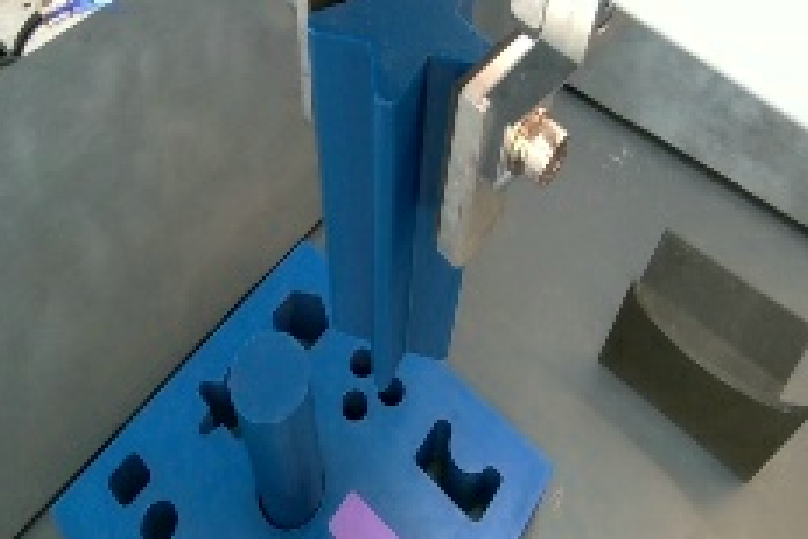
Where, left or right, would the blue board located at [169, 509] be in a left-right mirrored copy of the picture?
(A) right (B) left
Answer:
A
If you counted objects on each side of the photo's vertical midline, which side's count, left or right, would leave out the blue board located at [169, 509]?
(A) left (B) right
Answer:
B
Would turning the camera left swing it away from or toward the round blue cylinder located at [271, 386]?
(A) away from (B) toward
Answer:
B
